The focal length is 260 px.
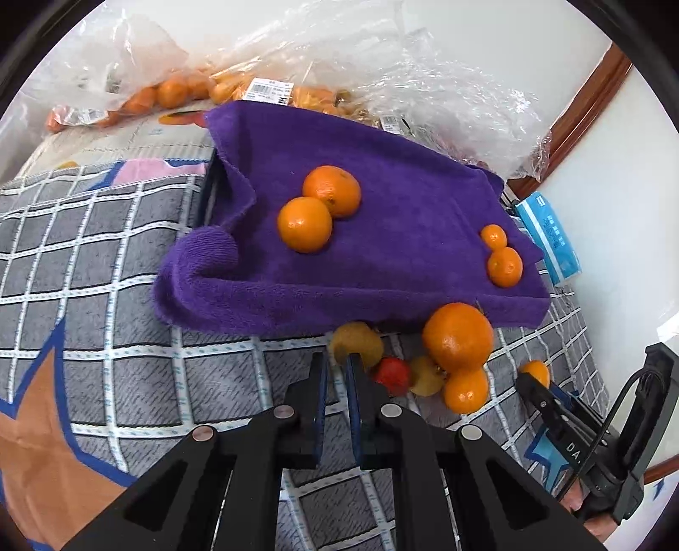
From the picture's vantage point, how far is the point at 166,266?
10.2 cm

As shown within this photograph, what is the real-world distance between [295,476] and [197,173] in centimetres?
20.8

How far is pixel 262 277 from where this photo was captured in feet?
0.468

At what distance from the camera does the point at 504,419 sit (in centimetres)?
16.0

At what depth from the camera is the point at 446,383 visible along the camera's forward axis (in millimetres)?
145

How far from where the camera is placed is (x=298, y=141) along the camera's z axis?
0.215 meters

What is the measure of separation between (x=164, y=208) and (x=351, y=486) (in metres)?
0.198

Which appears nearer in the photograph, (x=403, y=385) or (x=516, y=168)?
(x=403, y=385)

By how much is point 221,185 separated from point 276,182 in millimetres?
51

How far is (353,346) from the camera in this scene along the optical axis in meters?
0.126

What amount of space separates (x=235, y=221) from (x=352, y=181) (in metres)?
0.088

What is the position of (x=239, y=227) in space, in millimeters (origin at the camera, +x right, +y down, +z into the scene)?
(-57, -40, 147)

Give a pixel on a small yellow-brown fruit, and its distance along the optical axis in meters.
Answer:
(359, 344), 0.126 meters

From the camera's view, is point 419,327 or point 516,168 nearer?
point 419,327

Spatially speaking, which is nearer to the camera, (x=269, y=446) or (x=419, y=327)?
(x=269, y=446)

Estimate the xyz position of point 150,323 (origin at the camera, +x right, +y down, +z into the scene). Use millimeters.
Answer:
(-92, 15, 106)

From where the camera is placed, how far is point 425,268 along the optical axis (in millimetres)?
198

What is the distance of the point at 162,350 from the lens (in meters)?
0.105

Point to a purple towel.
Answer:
(382, 288)
